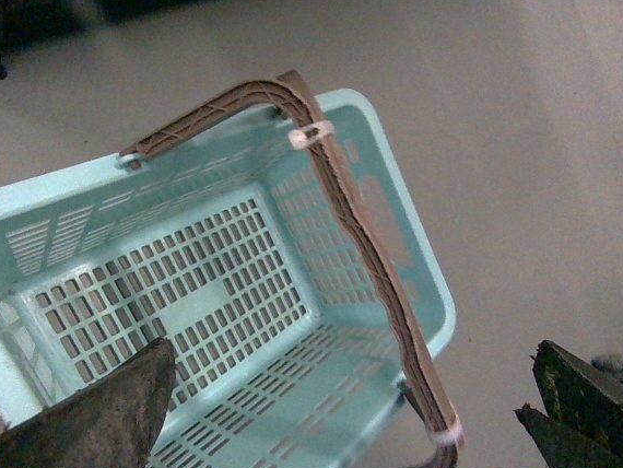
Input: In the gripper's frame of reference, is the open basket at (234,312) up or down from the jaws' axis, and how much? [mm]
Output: 242 millimetres down
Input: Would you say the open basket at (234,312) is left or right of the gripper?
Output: Left
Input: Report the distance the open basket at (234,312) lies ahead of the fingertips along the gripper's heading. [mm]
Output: 343 millimetres
